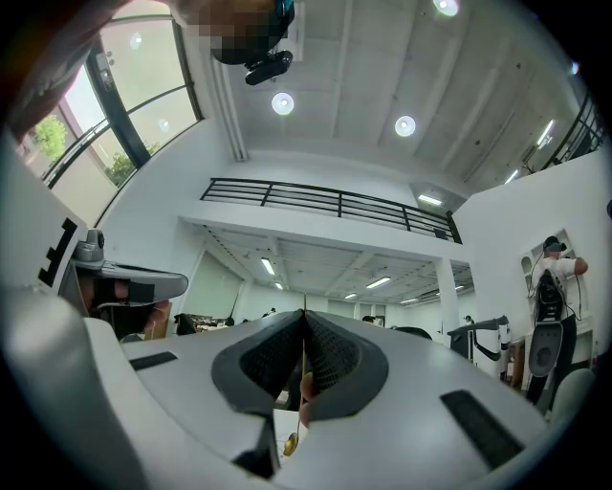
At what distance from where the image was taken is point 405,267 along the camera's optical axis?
3.056m

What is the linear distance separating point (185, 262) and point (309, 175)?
3.392 meters

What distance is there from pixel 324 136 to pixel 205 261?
4832 mm

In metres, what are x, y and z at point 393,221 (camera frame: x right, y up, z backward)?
(1.690, 0.394, -2.545)

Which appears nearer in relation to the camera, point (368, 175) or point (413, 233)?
point (413, 233)

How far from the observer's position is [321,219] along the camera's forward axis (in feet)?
7.384

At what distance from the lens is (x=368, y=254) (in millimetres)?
2552

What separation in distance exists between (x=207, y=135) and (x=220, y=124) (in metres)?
0.557

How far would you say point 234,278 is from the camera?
4977mm

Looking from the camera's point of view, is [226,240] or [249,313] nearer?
[226,240]

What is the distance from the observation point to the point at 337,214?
264.5 cm

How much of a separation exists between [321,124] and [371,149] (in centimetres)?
160.6

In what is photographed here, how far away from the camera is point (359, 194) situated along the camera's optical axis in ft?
9.040

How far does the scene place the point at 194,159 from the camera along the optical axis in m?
2.246

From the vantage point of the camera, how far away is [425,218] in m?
2.671

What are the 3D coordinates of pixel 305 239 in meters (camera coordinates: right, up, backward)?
(-0.016, 0.033, -2.272)

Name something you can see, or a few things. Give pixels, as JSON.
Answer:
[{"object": "spoon", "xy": [289, 443]}]

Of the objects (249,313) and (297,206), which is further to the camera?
(249,313)
